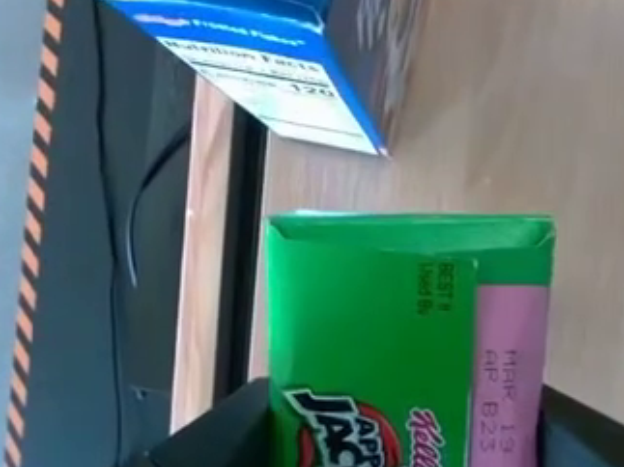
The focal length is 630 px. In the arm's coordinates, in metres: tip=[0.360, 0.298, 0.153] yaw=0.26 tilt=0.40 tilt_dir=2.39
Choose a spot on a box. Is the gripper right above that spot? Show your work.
Box: pixel (408, 294)
Spot straight below the gripper: (404, 409)
Gap right in the picture ≈ 0.004 m
Gap up in the picture ≈ 0.021 m
Picture right, in the arm's axes = (cos(yaw), sin(yaw)) = (cos(0.26), sin(0.26)) = (0.966, 0.257)
Picture up, in the arm's axes = (-sin(yaw), cos(yaw)) = (-0.257, 0.966)
Move = gap right × picture right + gap up × picture up = 0.004 × (0.966, 0.257) + 0.021 × (-0.257, 0.966) = (-0.002, 0.021) m
New position = tip + move = (0.360, 0.298) + (-0.002, 0.021) = (0.358, 0.319) m
Distance to move = √((-0.002)² + 0.021²) = 0.021 m
Lined up (within 0.02 m)? 0.021 ≥ 0.02, so no
